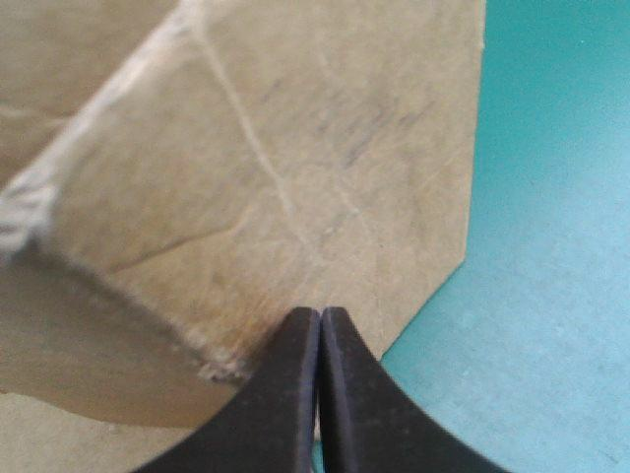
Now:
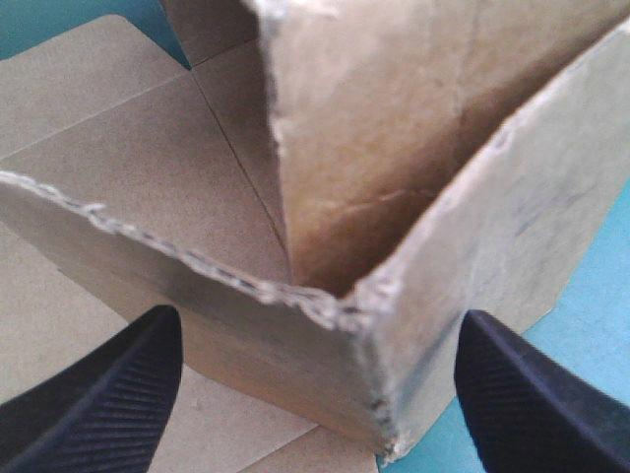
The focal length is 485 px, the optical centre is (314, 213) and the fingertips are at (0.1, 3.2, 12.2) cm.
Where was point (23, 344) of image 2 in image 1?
out of view
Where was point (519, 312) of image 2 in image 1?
[417, 264]
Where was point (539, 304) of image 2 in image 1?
[442, 253]
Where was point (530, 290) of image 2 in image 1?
[417, 235]
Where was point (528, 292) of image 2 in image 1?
[416, 238]
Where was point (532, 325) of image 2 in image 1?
[445, 279]
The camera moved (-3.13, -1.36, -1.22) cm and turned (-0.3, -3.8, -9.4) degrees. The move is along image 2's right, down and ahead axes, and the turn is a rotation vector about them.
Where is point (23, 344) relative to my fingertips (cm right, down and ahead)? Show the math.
In image 1: out of view, so can't triangulate
Estimated depth ≈ 27.0 cm
Right of the camera ≈ -16.0 cm
Down from the camera ≈ 7.2 cm
From the fingertips = (right, down, depth) - fingertips = (-16.0, 7.2, 27.0) - (0.1, 3.2, 12.2) = (-16.1, 4.0, 14.8) cm
Between the fingers? no
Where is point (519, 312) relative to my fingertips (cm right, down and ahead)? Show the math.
In image 1: (417, 264)
Lens distortion: small
Corrected for the turn = (417, 264) rotated by (0.3, 3.8, 9.4) degrees = (441, 281)
Shift in x = 441 - 519 = -78 px
Pixels from centre = 441 - 314 = 127 px
Depth = (focal length × move right - pixels from centre × move ahead) / shift = (485 × (-3.13) - 127 × (-1.22)) / (-78) = (-1518.05 - (-154.94)) / (-78) = -1363.11 / (-78) = 17.5 cm
Right of the camera = (x - centre x) × depth / focal length = (519 - 314) × 17.5 / 485 = 7.4 cm
Down from the camera = (y - centre y) × depth / focal length = (312 - 213) × 17.5 / 485 = 3.6 cm
From the fingertips = (right, down, depth) - fingertips = (7.4, 3.6, 17.5) - (0.1, 3.2, 12.2) = (7.3, 0.4, 5.3) cm
Between the fingers? no
